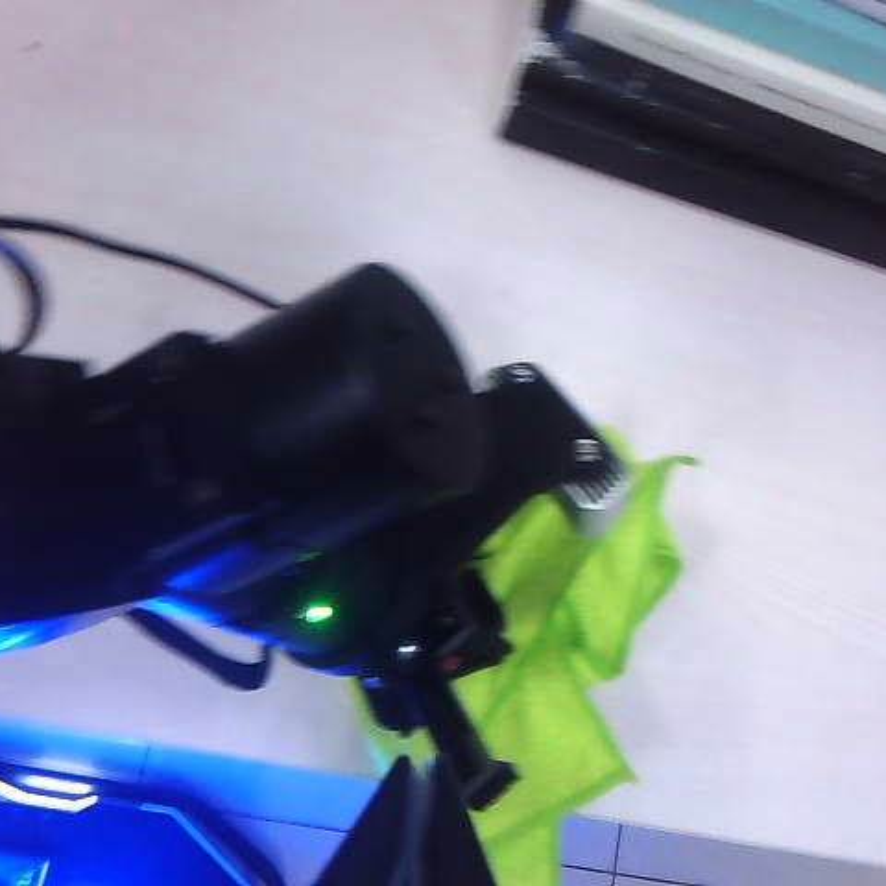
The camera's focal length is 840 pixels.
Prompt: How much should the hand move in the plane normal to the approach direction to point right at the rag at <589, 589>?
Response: 4.4 cm right / 16.3 cm down.

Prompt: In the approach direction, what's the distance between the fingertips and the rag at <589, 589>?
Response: Around 21.4 cm.

